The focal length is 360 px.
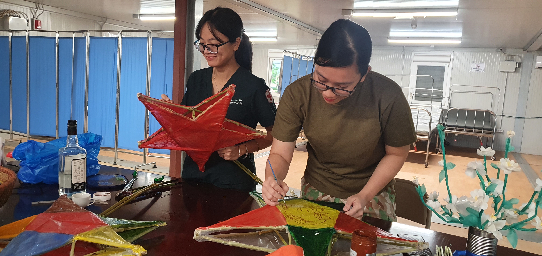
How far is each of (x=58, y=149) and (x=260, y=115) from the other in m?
0.91

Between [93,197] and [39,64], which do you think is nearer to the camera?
[93,197]

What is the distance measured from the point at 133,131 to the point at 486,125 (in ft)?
25.7

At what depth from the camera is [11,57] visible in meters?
5.94

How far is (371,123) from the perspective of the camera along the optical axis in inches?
54.3

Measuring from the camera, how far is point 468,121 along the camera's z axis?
903 cm

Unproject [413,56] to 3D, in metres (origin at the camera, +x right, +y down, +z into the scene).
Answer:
(3.92, -1.98, 10.04)

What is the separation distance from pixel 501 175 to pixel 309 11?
4.34m

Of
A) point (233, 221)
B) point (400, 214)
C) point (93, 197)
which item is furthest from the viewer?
point (400, 214)

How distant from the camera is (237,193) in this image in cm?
152

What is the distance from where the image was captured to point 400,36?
28.5 feet

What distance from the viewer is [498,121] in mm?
9398

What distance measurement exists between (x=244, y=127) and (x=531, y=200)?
1.02 m

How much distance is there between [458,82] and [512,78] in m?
1.21

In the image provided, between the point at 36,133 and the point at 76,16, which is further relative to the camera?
the point at 76,16

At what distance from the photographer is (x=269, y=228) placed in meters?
1.04

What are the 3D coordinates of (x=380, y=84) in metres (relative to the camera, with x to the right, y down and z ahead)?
(0.42, -0.16, 1.39)

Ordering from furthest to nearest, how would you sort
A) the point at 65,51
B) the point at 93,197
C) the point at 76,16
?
1. the point at 76,16
2. the point at 65,51
3. the point at 93,197

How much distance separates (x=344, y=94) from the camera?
125 cm

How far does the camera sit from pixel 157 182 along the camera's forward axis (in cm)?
155

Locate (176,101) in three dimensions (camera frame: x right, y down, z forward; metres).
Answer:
(-1.07, -0.30, 4.12)

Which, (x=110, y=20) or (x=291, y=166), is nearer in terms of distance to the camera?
(x=291, y=166)

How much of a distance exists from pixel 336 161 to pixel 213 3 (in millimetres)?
5966
